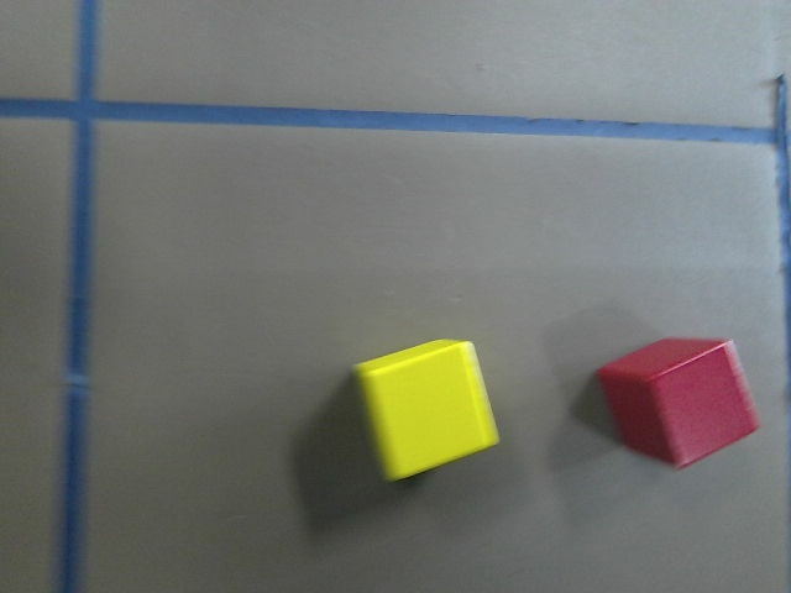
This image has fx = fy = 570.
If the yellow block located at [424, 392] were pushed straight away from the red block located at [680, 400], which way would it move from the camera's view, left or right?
left
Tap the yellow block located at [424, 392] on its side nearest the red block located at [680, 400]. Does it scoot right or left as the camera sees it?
left
